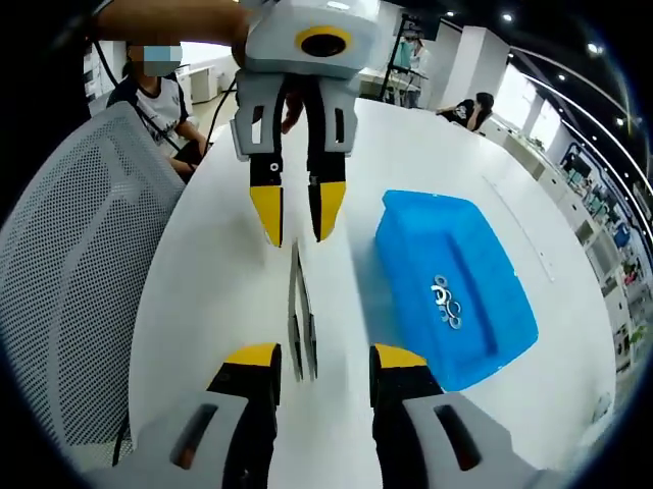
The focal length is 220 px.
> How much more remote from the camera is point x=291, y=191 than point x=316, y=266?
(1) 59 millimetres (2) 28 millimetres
(1) 59 millimetres
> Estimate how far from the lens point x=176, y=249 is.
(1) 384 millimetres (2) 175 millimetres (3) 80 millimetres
(2) 175 millimetres
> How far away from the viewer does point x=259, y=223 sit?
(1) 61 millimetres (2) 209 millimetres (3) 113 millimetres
(2) 209 millimetres
